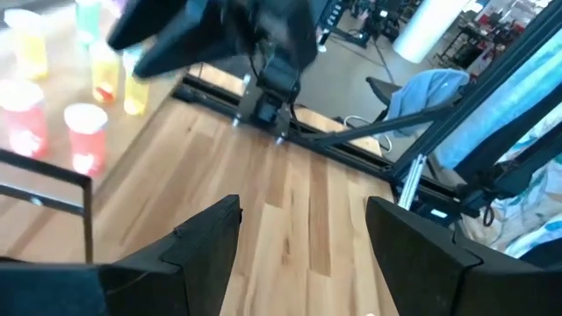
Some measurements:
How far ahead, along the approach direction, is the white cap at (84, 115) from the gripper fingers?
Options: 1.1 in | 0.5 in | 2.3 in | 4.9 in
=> 4.9 in
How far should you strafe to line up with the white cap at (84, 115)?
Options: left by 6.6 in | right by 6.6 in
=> left by 6.6 in
